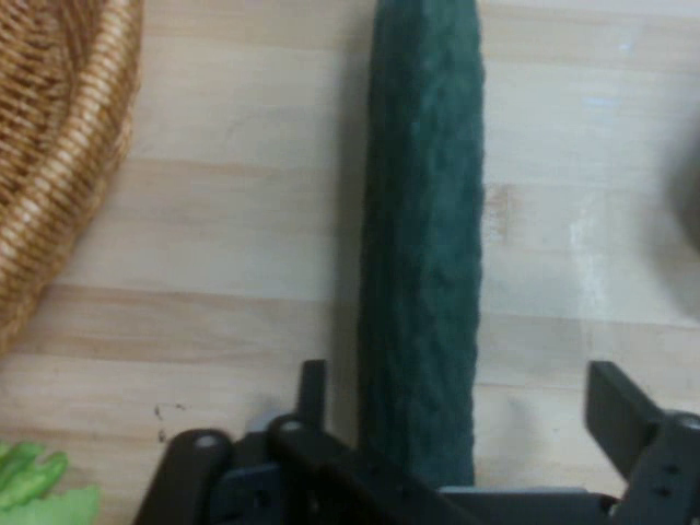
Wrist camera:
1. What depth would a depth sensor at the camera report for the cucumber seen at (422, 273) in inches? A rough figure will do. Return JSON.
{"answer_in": 7}
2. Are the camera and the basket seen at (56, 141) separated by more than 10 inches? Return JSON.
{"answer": false}
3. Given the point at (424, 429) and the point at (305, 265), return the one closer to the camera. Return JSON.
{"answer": "point at (424, 429)"}
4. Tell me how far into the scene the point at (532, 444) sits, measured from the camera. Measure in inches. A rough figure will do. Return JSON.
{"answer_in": 8}
